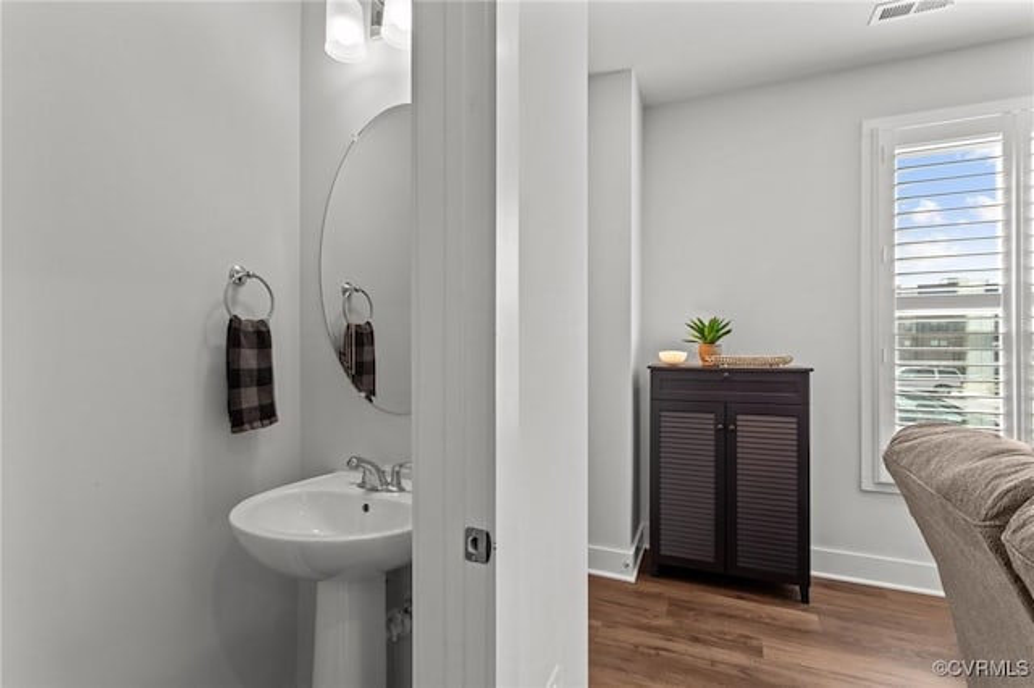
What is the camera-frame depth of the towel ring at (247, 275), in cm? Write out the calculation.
Edge pixels: (232, 265), (232, 314)
Real size parallel to the image plane ≈ 13.7 cm
Size in the image = 314 − 265 = 49 px
Focal length ≈ 550 px
Depth = focal length × real size ÷ size in the image = 550 × 13.7 ÷ 49 = 153.8 cm
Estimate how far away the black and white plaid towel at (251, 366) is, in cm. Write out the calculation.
Edge pixels: (238, 315), (246, 432)
Real size parallel to the image plane ≈ 31.6 cm
Size in the image = √((246 − 238)² + (432 − 315)²) = 117 px
Depth = focal length × real size ÷ size in the image = 550 × 31.6 ÷ 117 = 148.5 cm
